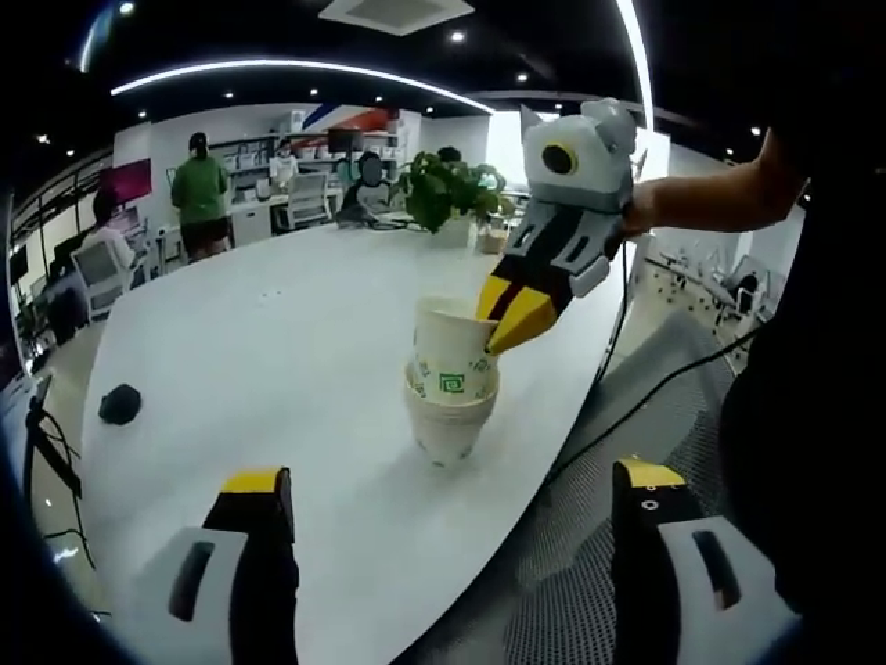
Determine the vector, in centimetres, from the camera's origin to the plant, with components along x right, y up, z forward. (-2.4, 40.2, 76.2)
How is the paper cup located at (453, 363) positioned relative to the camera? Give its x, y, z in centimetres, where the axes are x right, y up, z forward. (0.3, -2.0, 18.7)
